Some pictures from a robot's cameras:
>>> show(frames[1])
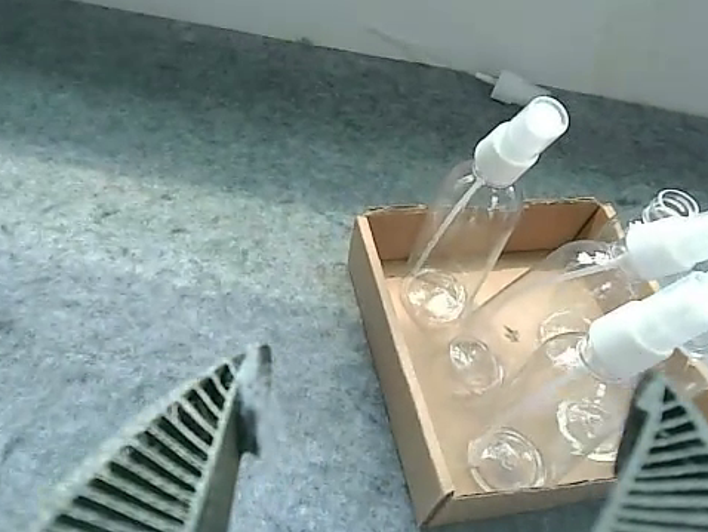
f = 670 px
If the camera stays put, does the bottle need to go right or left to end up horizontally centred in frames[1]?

Left

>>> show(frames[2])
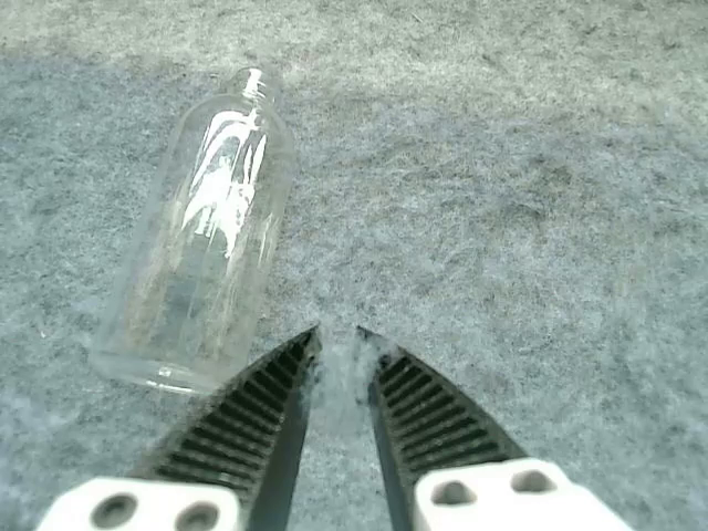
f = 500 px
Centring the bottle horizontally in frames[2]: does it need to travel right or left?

Right

